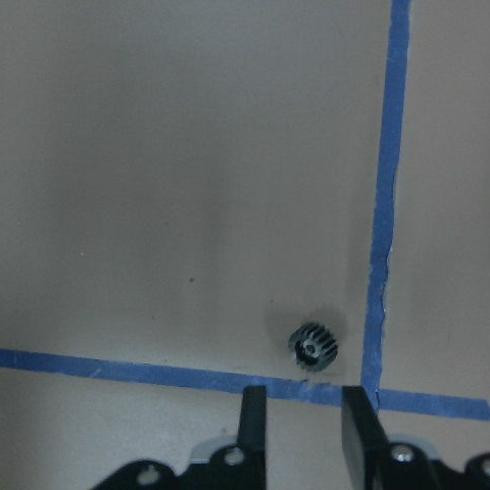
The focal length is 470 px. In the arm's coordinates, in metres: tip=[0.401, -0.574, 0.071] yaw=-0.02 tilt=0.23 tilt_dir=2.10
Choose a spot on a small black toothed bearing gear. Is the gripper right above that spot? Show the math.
Small black toothed bearing gear: pixel (312, 344)
Going straight down, the gripper lands at: (312, 374)
Error right in the picture ≈ 0.001 m
Error up in the picture ≈ 0.016 m
Picture right, in the arm's axes = (cos(yaw), sin(yaw)) = (cos(-0.02), sin(-0.02)) = (1.000, -0.020)
Picture up, in the arm's axes = (-sin(yaw), cos(yaw)) = (0.020, 1.000)
Move = error right × picture right + error up × picture up = 0.001 × (1.000, -0.020) + 0.016 × (0.020, 1.000) = (0.001, 0.016) m
Target = tip + move = (0.401, -0.574) + (0.001, 0.016) = (0.402, -0.558) m
Length of the move = √(0.001² + 0.016²) = 0.016 m
Lined up (within 0.02 m)? 0.016 < 0.02, so yes
